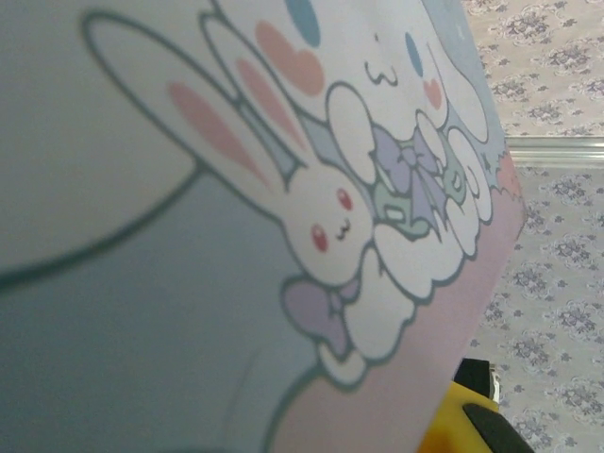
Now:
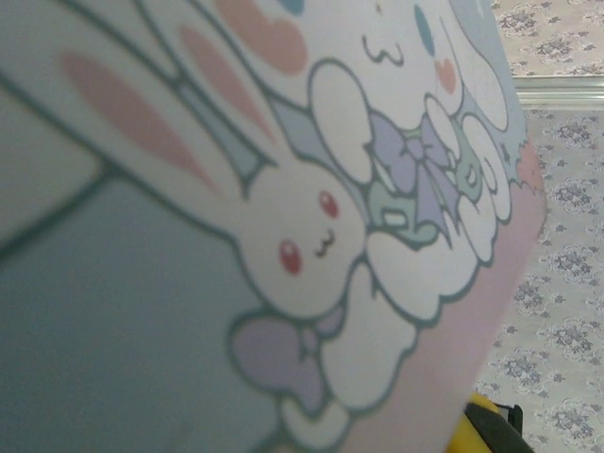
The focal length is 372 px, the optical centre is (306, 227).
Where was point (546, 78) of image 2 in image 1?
[539, 138]
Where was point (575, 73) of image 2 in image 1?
[566, 134]
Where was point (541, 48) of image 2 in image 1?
[532, 112]
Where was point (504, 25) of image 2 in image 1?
[496, 91]
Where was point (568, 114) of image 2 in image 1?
[562, 172]
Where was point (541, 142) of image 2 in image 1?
[537, 199]
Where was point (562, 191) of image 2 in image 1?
[561, 246]
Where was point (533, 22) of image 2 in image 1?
[523, 90]
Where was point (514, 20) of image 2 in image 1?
[505, 88]
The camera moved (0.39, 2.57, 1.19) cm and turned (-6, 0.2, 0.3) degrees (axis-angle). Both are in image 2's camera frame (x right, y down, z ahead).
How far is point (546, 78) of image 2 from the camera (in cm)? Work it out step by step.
Same point in image 1: (539, 138)
Lens distortion: small
Without the rotation = (539, 138) rotated by (6, -0.2, -0.3) degrees = (544, 95)
Parallax in y = 95 − 78 = 17 px
Pixels from centre = 95 − 227 = -132 px
Depth = (focal length × move down − pixels from centre × move ahead) / parallax = (372 × 2.57 − (-132) × 1.19) / 17 = (956.04 − (-157.08)) / 17 = 1113.12 / 17 = 65.5 cm
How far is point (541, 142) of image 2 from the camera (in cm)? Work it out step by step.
Same point in image 1: (537, 199)
Lens distortion: small
Without the rotation = (537, 199) rotated by (6, -0.2, -0.3) degrees = (538, 158)
Parallax in y = 158 − 142 = 16 px
Pixels from centre = 158 − 227 = -69 px
Depth = (focal length × move down − pixels from centre × move ahead) / parallax = (372 × 2.57 − (-69) × 1.19) / 16 = (956.04 − (-82.11)) / 16 = 1038.15 / 16 = 64.9 cm
